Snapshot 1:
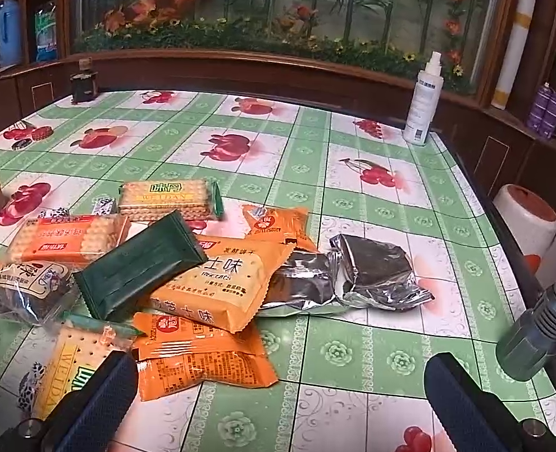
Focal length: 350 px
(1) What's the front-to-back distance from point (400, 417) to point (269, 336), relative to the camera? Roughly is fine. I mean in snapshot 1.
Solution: About 0.04 m
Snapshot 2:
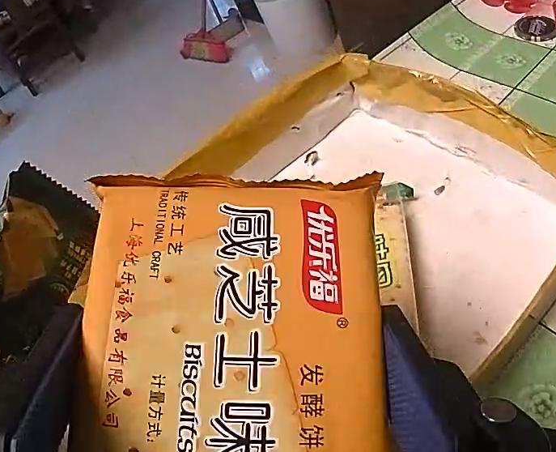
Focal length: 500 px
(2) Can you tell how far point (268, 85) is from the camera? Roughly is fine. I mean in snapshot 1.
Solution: About 1.22 m
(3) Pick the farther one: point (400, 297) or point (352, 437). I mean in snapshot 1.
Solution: Point (400, 297)
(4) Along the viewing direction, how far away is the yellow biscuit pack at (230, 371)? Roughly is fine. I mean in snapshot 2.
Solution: About 0.10 m
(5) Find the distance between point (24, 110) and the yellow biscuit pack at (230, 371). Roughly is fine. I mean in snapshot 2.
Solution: About 3.04 m
